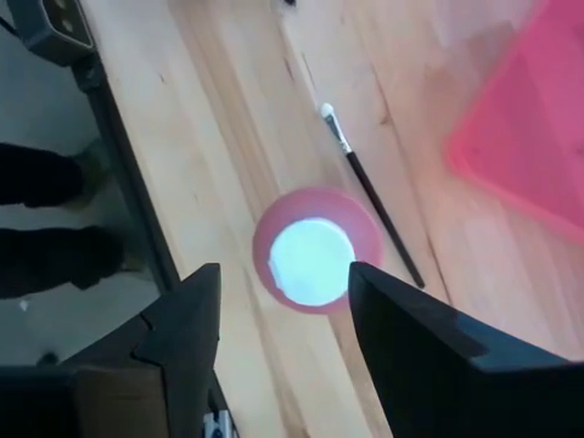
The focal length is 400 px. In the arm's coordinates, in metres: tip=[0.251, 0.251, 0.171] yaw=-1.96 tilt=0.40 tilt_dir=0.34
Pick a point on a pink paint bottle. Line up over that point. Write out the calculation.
Pink paint bottle: pixel (313, 252)
Going straight down, the gripper lands at: (303, 270)
Gap right in the image ≈ 0.002 m
Gap up in the image ≈ 0.005 m
Image right, in the arm's axes = (cos(yaw), sin(yaw)) = (cos(-1.96), sin(-1.96)) = (-0.379, -0.925)
Image up, in the arm's axes = (-sin(yaw), cos(yaw)) = (0.925, -0.379)
Move = gap right * image right + gap up * image up = 0.002 * (-0.379, -0.925) + 0.005 * (0.925, -0.379) = (0.004, -0.004) m
Goal = tip + move = (0.251, 0.251) + (0.004, -0.004) = (0.255, 0.247) m
Distance to move = sqrt(0.004^2 + (-0.004)^2) = 0.006 m
Lined up already (within 0.02 m)? 0.006 < 0.02, so yes
